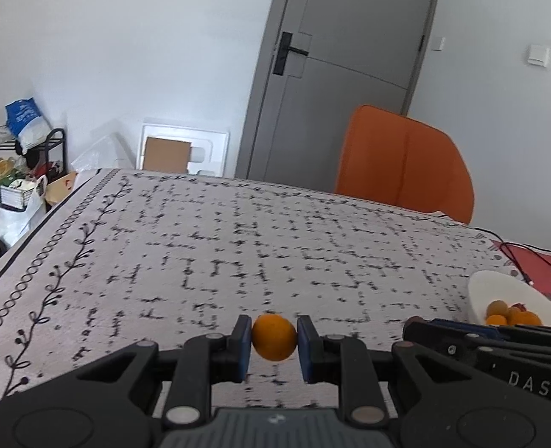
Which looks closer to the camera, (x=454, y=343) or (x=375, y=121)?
(x=454, y=343)

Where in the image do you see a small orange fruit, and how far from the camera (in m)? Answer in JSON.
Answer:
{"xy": [274, 337], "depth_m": 0.126}

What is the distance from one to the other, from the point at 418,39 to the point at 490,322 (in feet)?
5.903

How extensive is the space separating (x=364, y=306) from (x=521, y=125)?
1139mm

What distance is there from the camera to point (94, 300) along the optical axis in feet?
0.673

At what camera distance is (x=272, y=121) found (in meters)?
1.627

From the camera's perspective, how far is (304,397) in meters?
0.181

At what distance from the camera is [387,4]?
4.458 ft

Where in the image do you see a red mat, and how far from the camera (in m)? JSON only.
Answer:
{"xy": [539, 264], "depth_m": 0.526}

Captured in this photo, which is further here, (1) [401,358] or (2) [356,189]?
(2) [356,189]

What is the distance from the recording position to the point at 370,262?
0.345m

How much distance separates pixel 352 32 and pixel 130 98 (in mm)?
1219

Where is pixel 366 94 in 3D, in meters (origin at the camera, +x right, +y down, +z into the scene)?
(0.504, -0.728, 1.611)

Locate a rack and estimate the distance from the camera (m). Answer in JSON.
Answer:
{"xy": [11, 176], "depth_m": 1.193}

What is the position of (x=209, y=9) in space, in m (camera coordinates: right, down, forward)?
(-0.328, -1.094, 1.302)

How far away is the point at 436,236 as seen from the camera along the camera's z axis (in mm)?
456

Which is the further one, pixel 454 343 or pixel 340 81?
pixel 340 81

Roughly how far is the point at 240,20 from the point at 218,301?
1.572 meters

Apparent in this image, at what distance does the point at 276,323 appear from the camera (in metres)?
0.131

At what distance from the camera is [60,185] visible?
4.431ft

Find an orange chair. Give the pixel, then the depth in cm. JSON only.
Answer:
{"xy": [404, 168], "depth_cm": 81.6}

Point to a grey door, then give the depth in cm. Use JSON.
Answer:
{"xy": [343, 71], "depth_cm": 153.4}

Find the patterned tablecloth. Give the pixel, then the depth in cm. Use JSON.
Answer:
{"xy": [236, 253], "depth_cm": 30.3}
